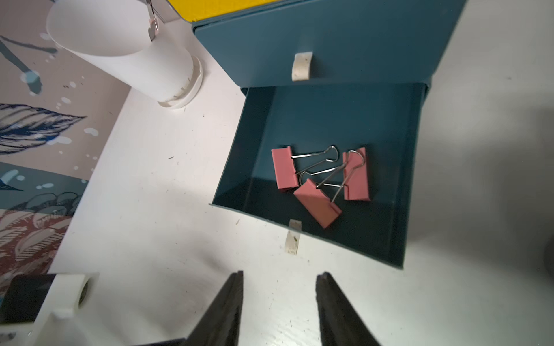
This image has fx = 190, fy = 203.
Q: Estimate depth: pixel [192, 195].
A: approximately 31.3 centimetres
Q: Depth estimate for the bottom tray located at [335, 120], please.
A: approximately 25.1 centimetres
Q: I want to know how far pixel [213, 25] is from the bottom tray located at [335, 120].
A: approximately 16.7 centimetres
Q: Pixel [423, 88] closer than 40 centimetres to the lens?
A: yes
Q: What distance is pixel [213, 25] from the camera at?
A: approximately 15.1 centimetres
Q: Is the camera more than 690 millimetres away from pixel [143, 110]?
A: no
